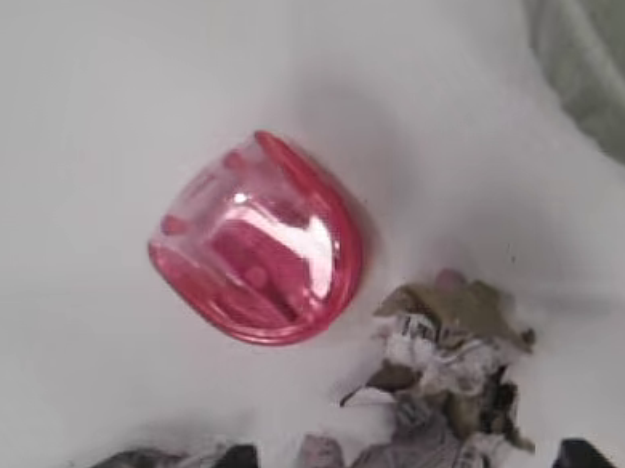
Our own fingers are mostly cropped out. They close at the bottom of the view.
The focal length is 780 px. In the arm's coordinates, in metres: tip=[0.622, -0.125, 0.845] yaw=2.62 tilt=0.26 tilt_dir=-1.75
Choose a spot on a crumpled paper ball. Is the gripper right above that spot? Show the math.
Crumpled paper ball: at (422, 411)
Spot straight below the gripper: (414, 392)
Offset right in the image ≈ 0.001 m
Offset up in the image ≈ -0.004 m
Image right, in the arm's axes = (cos(yaw), sin(yaw)) = (cos(2.62), sin(2.62)) = (-0.867, 0.498)
Image up, in the arm's axes = (-sin(yaw), cos(yaw)) = (-0.498, -0.867)
Move = offset right · image right + offset up · image up = 0.001 · (-0.867, 0.498) + (-0.004) · (-0.498, -0.867) = (0.001, 0.004) m
Target = tip + move = (0.622, -0.125) + (0.001, 0.004) = (0.623, -0.121) m
Length of the move = √(0.001² + 0.004²) = 0.004 m
Lined up (within 0.02 m)? 0.004 < 0.02, so yes
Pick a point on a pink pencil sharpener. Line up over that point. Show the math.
Pink pencil sharpener: at (258, 238)
Spot straight below the gripper: (414, 392)
Offset right in the image ≈ -0.031 m
Offset up in the image ≈ 0.030 m
Image right, in the arm's axes = (cos(yaw), sin(yaw)) = (cos(2.62), sin(2.62)) = (-0.867, 0.498)
Image up, in the arm's axes = (-sin(yaw), cos(yaw)) = (-0.498, -0.867)
Move = offset right · image right + offset up · image up = -0.031 · (-0.867, 0.498) + 0.030 · (-0.498, -0.867) = (0.012, -0.041) m
Target = tip + move = (0.622, -0.125) + (0.012, -0.041) = (0.634, -0.166) m
Length of the move = √(0.012² + (-0.041)²) = 0.043 m
Lined up already (within 0.02 m)? 0.043 ≥ 0.02, so no
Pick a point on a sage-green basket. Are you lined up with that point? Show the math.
Sage-green basket: at (614, 98)
Spot straight below the gripper: (414, 392)
Offset right in the image ≈ 0.040 m
Offset up in the image ≈ 0.059 m
Image right, in the arm's axes = (cos(yaw), sin(yaw)) = (cos(2.62), sin(2.62)) = (-0.867, 0.498)
Image up, in the arm's axes = (-sin(yaw), cos(yaw)) = (-0.498, -0.867)
Move = offset right · image right + offset up · image up = 0.040 · (-0.867, 0.498) + 0.059 · (-0.498, -0.867) = (-0.064, -0.031) m
Target = tip + move = (0.622, -0.125) + (-0.064, -0.031) = (0.558, -0.156) m
Length of the move = √((-0.064)² + (-0.031)²) = 0.071 m
Lined up (within 0.02 m)? 0.071 ≥ 0.02, so no
